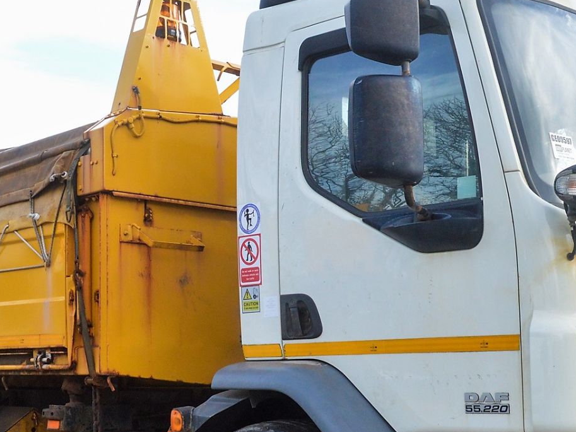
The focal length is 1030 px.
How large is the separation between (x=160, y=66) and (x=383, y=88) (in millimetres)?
2328

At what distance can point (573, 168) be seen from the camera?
3620 mm

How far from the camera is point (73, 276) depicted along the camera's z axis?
5121mm

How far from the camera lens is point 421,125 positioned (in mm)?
3722

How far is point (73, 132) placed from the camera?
5.38 m

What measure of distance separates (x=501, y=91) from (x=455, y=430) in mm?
1258

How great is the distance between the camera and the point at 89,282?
5.06m

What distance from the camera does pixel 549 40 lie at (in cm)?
409

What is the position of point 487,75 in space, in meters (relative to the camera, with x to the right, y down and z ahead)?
(0.74, -0.52, 3.84)

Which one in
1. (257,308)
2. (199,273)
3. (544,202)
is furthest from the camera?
(199,273)

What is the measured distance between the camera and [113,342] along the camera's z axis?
16.3 ft

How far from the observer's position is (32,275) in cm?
542

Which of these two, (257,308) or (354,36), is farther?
(257,308)

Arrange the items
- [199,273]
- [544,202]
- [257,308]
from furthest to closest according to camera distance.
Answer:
[199,273] > [257,308] > [544,202]

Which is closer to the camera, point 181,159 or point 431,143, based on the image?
point 431,143

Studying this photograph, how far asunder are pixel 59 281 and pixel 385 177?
2.21 meters

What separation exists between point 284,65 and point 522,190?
136cm

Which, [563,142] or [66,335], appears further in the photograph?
[66,335]

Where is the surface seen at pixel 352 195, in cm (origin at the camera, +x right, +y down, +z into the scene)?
(26, -8, 419)

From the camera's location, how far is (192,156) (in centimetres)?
549

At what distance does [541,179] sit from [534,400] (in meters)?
0.79

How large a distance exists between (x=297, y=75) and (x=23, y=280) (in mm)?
2013

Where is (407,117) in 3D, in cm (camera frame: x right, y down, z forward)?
(42, -34, 364)
